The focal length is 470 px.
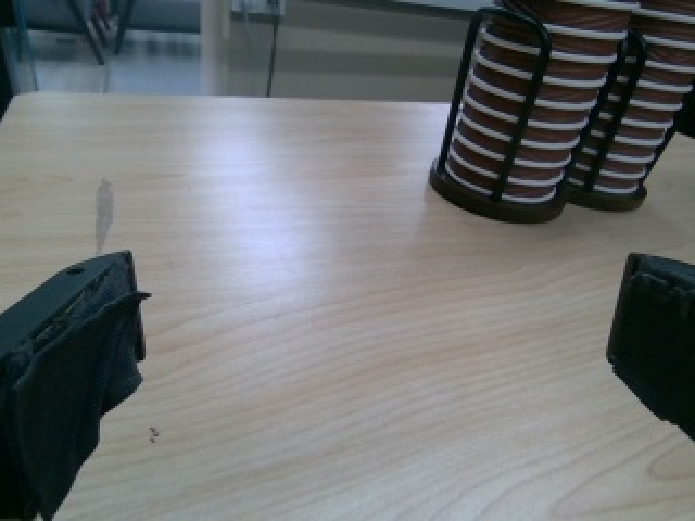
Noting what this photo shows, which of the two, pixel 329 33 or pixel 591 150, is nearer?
pixel 591 150

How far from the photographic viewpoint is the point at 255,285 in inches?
9.48

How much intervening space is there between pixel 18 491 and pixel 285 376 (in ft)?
0.452

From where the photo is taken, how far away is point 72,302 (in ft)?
0.231

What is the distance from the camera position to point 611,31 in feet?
0.945

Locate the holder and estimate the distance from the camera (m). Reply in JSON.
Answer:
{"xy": [496, 200], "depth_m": 0.344}

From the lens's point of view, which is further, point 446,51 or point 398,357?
point 446,51

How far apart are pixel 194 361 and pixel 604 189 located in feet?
1.159

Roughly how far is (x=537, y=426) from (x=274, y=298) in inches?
5.11

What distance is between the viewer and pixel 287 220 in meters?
0.300

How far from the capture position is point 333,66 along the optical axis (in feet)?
5.533

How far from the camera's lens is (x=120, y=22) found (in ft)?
10.471

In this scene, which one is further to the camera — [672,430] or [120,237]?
[120,237]

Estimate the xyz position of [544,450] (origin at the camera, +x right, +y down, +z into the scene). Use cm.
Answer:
(7.5, 7.3, 18.4)

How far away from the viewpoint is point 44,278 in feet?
0.720

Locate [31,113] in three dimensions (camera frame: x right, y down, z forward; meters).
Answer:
(-0.266, -0.123, 0.381)

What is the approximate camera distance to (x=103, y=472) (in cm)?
14.9

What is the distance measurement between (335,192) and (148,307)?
0.558 ft
